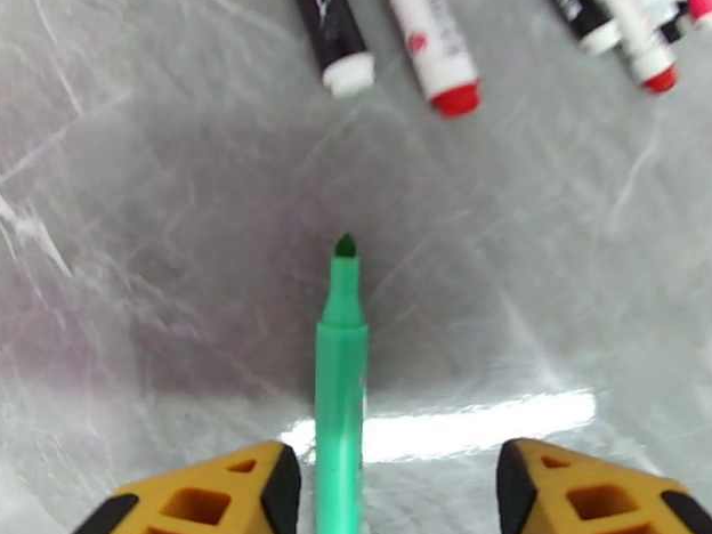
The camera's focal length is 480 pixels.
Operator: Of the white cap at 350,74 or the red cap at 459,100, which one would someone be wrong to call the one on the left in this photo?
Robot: the red cap
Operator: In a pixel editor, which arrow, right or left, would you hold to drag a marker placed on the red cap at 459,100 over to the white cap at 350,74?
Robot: left
